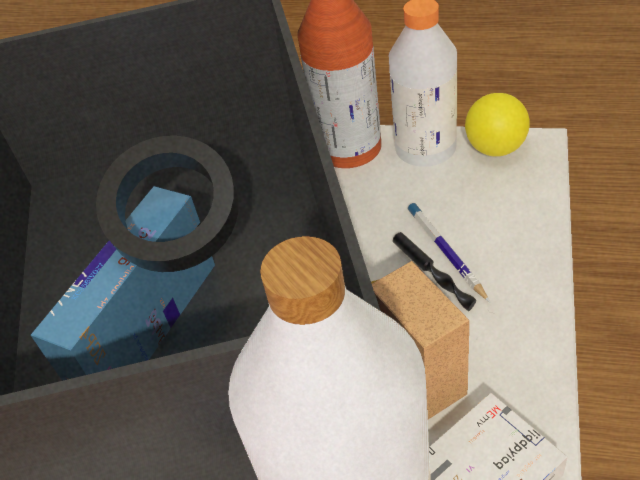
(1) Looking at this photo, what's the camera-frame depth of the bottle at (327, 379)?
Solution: 29.9 cm
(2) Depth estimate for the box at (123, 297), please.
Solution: 59.1 cm
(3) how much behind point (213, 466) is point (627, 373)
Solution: 88.1 cm
